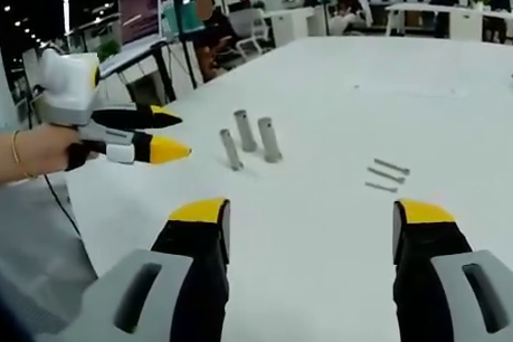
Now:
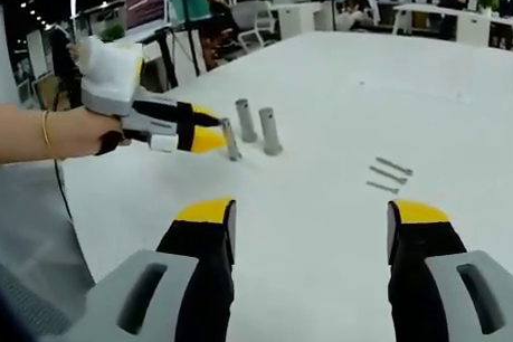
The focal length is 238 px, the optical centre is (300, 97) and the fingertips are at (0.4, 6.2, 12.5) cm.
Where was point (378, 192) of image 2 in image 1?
[377, 192]
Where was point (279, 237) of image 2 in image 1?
[281, 241]
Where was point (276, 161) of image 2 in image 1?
[276, 168]
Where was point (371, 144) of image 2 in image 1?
[367, 147]
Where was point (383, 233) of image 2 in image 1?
[388, 233]
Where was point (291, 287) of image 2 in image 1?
[292, 289]
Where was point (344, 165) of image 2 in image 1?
[342, 169]
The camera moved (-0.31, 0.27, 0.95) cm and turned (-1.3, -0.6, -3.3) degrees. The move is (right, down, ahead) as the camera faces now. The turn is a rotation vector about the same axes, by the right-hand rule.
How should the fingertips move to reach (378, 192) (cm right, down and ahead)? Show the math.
Match in image 1: (377, 192)
Lens distortion: too large to triangulate
Estimated depth ≈ 24.0 cm
Right of the camera ≈ 8.7 cm
Down from the camera ≈ 10.6 cm
From the fingertips = (right, down, depth) - fingertips = (8.7, 10.6, 24.0) - (0.4, 6.2, 12.5) = (8.3, 4.4, 11.5) cm
Between the fingers? no
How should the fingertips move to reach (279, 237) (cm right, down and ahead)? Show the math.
Match in image 1: (281, 241)
Lens distortion: too large to triangulate
Estimated depth ≈ 20.0 cm
Right of the camera ≈ -1.9 cm
Down from the camera ≈ 13.5 cm
From the fingertips = (right, down, depth) - fingertips = (-1.9, 13.5, 20.0) - (0.4, 6.2, 12.5) = (-2.3, 7.3, 7.5) cm
Between the fingers? no
